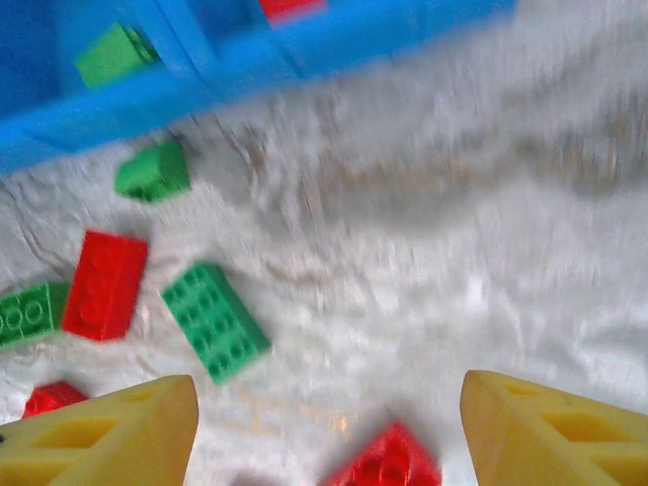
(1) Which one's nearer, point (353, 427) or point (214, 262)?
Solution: Of point (353, 427) and point (214, 262), the camera is closer to point (353, 427).
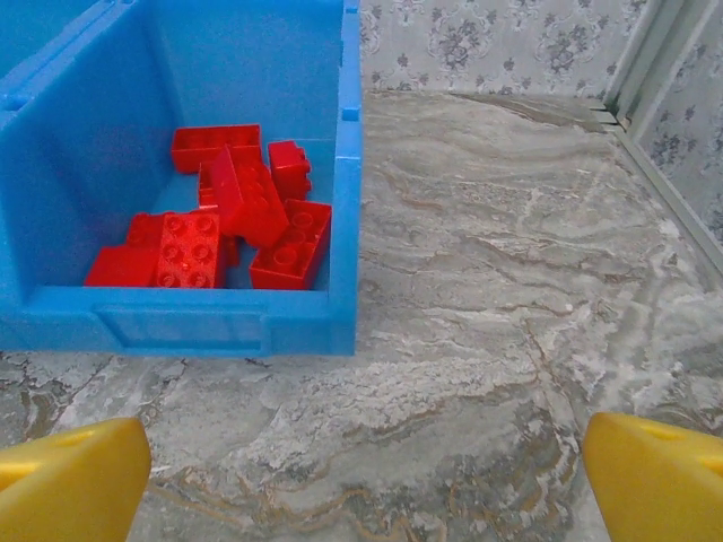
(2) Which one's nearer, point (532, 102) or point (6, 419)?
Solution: Of point (532, 102) and point (6, 419), the camera is closer to point (6, 419).
